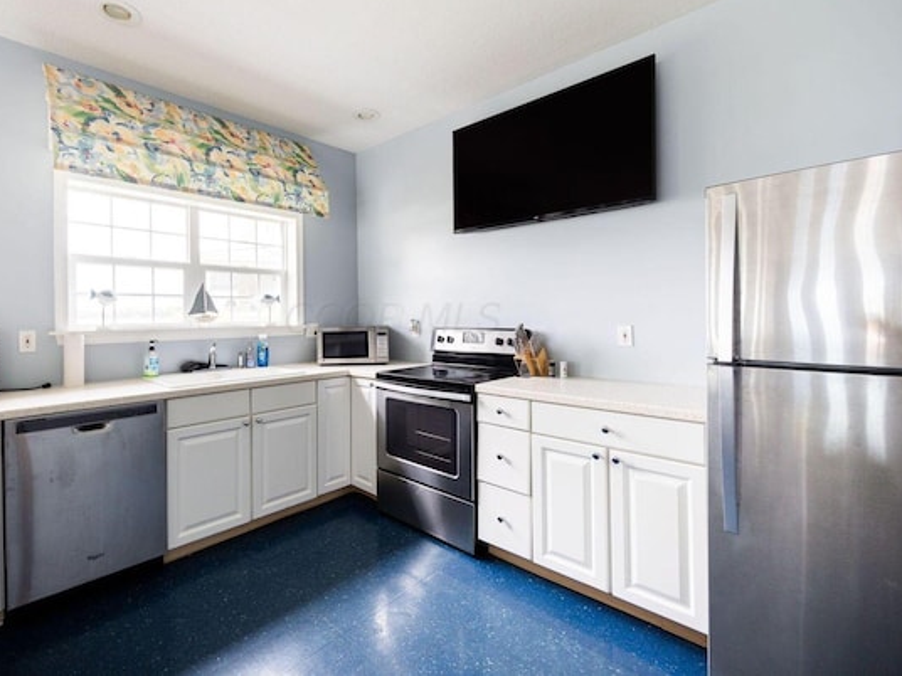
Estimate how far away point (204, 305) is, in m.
2.789
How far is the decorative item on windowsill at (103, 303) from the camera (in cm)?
254.3
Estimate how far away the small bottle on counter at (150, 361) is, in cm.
264.5
